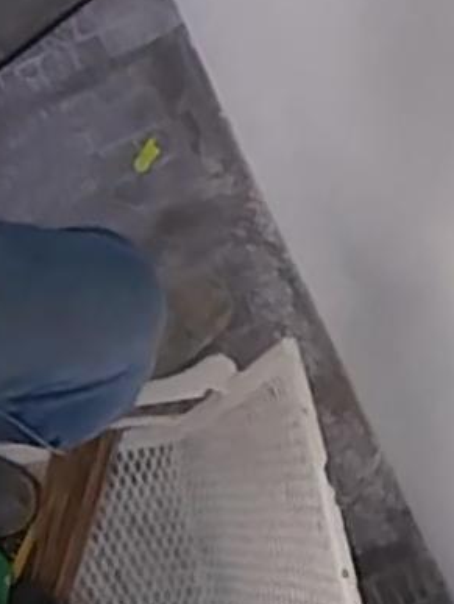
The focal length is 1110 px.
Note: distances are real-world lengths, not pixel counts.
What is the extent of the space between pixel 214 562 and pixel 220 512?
6.3 cm

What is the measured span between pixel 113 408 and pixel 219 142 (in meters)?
1.01

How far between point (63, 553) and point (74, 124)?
71.6cm

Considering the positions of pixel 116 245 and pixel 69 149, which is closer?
pixel 116 245

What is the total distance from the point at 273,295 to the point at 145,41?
0.45 metres

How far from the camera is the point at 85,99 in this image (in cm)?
174.5

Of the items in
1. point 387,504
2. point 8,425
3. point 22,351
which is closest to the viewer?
point 22,351

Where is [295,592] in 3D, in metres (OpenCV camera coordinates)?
(0.070, 0.295, 1.126)

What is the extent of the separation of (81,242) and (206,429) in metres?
0.60

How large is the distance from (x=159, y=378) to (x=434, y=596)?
2.208 feet

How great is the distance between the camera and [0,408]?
2.424ft

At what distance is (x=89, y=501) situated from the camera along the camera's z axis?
135.8cm

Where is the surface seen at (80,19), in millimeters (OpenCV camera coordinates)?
(-230, -441, 1749)

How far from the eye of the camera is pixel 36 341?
0.66m

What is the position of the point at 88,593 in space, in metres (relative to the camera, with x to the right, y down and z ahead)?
(-0.171, 0.360, 1.355)

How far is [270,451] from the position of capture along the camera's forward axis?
1.19 m

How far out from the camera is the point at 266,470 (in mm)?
1194

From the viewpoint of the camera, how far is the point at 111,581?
1353 millimetres

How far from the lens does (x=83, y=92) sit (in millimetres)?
1748

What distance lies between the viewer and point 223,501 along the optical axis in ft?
4.09

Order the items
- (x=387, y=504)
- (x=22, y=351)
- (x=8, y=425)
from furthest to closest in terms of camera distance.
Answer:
(x=387, y=504)
(x=8, y=425)
(x=22, y=351)

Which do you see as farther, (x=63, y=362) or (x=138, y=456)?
(x=138, y=456)
